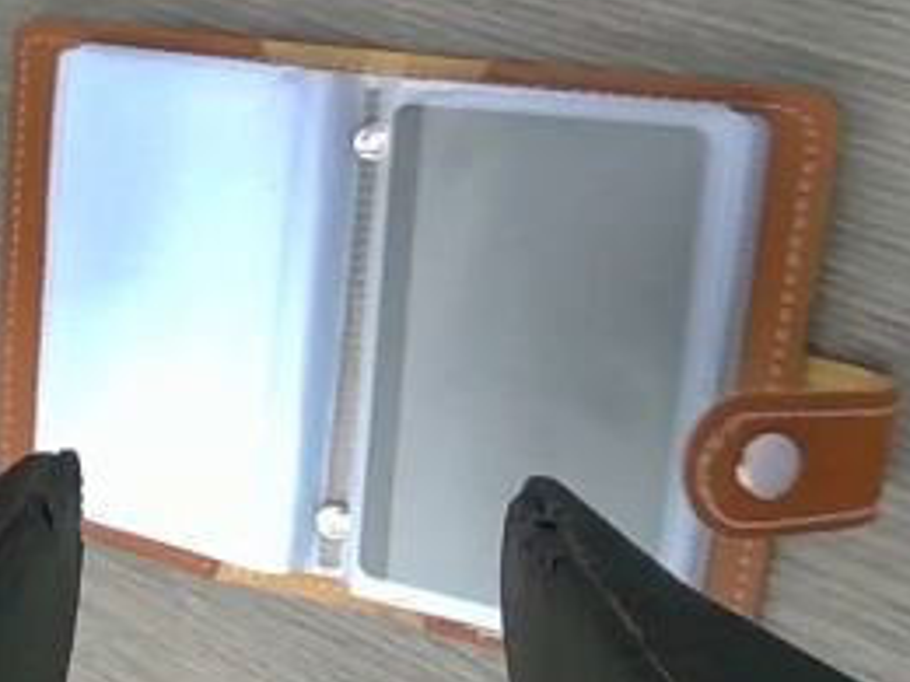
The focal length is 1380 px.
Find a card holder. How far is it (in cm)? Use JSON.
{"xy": [330, 292], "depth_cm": 24.5}
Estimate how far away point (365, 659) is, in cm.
26.4
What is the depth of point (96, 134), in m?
0.259
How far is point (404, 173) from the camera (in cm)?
23.7
